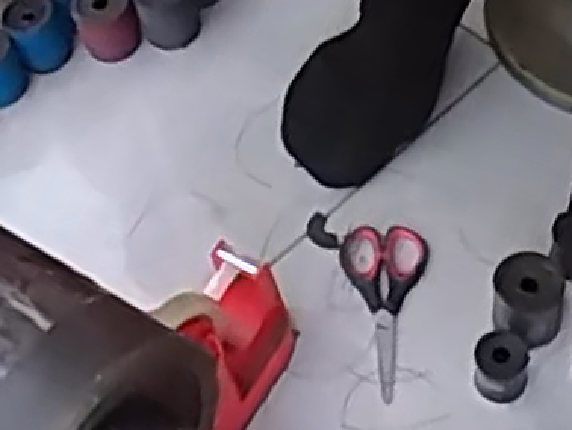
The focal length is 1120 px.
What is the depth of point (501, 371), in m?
0.673
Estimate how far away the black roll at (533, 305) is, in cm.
70.1
